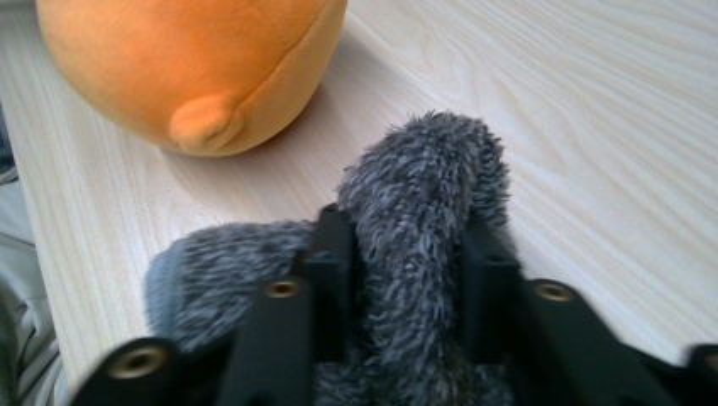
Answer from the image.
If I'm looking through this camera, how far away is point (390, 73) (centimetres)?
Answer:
22.1
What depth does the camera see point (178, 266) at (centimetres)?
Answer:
9.1
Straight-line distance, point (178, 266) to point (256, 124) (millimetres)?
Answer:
92
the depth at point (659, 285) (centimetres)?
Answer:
14.9
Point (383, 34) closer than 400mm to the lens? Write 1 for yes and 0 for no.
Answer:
1
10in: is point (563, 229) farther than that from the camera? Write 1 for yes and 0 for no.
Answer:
0
